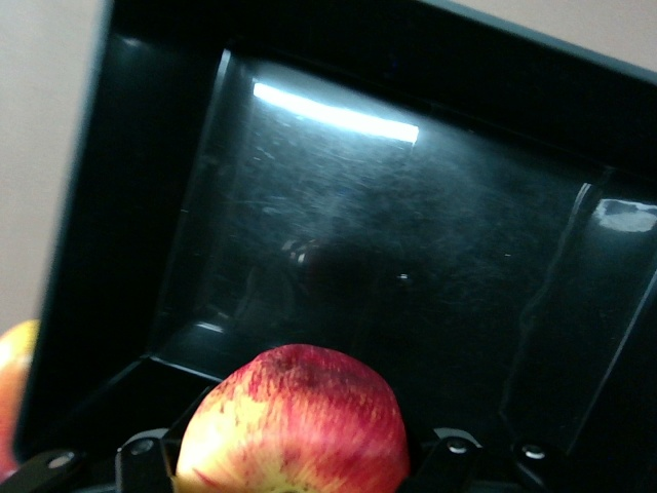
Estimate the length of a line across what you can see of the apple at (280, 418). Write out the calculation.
Real span ≈ 5.8 cm
Endpoints: (191, 418), (401, 418)
Span in pixels = 401 - 191 = 210 px
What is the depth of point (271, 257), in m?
0.258
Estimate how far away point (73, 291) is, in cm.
17.8
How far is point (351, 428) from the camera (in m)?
0.102
